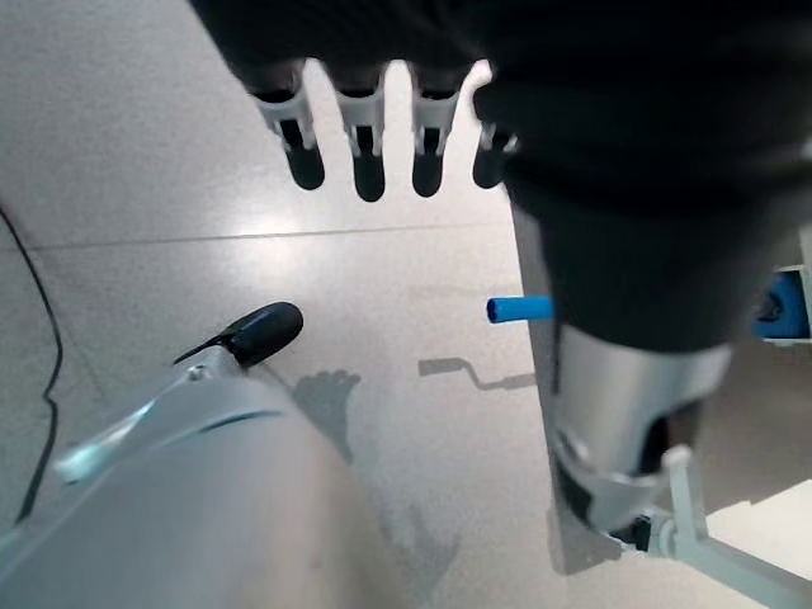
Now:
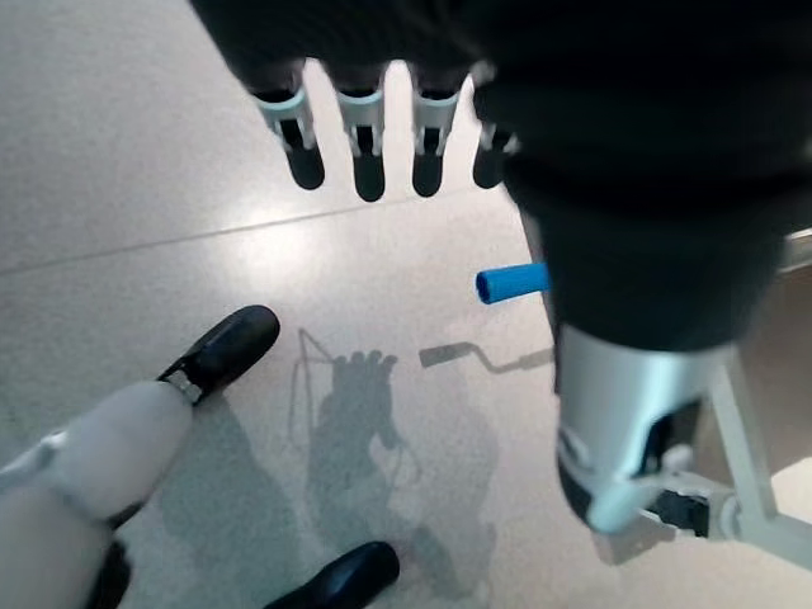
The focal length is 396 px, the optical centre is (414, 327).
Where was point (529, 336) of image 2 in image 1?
[514, 360]
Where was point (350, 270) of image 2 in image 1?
[368, 284]
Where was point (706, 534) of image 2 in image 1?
[645, 549]
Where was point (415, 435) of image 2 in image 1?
[405, 435]
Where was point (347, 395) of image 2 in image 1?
[351, 392]
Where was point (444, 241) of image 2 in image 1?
[452, 269]
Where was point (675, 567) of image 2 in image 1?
[619, 585]
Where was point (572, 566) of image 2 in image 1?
[528, 571]
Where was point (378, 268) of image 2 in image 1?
[392, 285]
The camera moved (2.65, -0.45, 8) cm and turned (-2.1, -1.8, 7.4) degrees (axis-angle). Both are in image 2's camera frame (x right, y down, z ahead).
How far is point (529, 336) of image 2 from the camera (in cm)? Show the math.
Same point in image 1: (514, 360)
Lens distortion: small
With the camera's turn undone = (514, 360) rotated by (2.1, 1.8, -7.4) degrees = (530, 332)
Parallax in y = 332 - 336 = -4 px, too small to triangulate
Depth ≈ 62.7 cm
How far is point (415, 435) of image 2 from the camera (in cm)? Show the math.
Same point in image 1: (405, 435)
Lens distortion: small
With the camera's turn undone = (405, 435) rotated by (2.1, 1.8, -7.4) degrees = (430, 419)
Parallax in y = 419 - 435 = -16 px
Pixels from centre = 419 - 327 = 92 px
Depth = (focal length · move down - pixels from centre · move ahead) / parallax = (396 · (-0.45) - 92 · 8) / (-16) = (-178.2 - 736) / (-16) = -914.2 / (-16) = 57.1 cm
